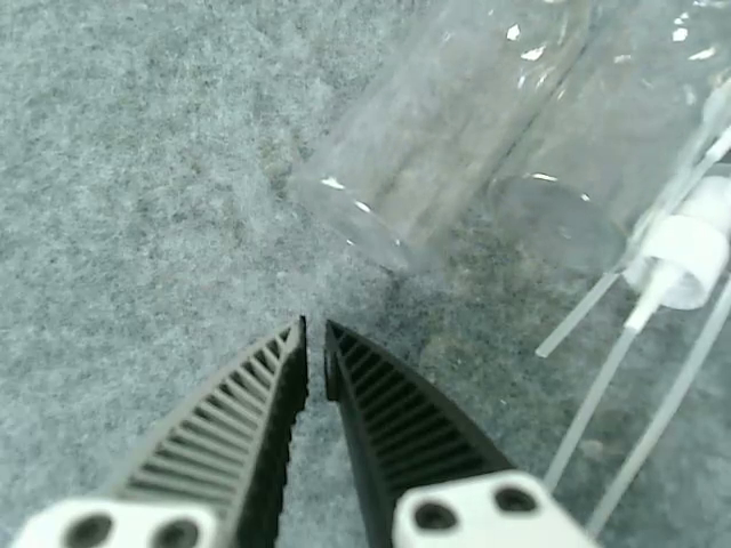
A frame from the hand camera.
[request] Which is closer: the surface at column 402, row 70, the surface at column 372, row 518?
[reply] The surface at column 372, row 518.
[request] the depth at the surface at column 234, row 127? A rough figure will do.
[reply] 16 centimeters.
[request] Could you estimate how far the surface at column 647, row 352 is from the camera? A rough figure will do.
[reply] 14 centimeters.
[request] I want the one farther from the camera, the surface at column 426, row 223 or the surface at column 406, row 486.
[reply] The surface at column 426, row 223.
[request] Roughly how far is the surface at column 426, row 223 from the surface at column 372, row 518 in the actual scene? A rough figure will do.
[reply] 8 centimeters.
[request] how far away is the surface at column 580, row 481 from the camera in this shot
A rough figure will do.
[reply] 14 centimeters.
